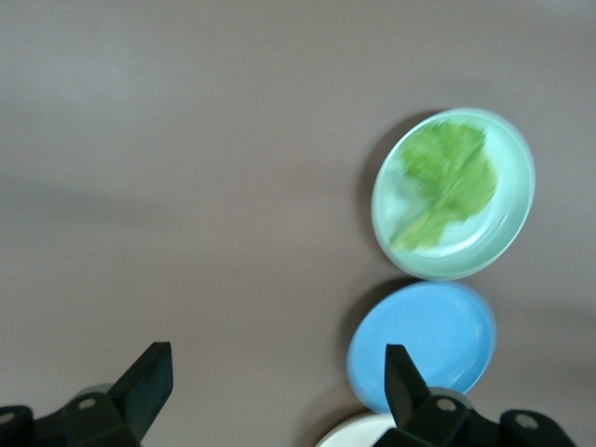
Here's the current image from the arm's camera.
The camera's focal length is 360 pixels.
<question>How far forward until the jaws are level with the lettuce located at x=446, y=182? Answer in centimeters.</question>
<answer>27.0 centimeters</answer>
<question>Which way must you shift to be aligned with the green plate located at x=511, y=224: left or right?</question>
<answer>right</answer>
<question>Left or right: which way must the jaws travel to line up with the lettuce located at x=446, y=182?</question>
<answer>right</answer>
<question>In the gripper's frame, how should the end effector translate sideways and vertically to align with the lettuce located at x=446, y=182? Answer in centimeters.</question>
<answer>18.1 centimeters to the right, then 9.3 centimeters up</answer>
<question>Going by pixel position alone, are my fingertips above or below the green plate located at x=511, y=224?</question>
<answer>below</answer>
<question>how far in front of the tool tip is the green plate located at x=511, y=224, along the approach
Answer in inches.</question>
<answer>11.2 inches</answer>
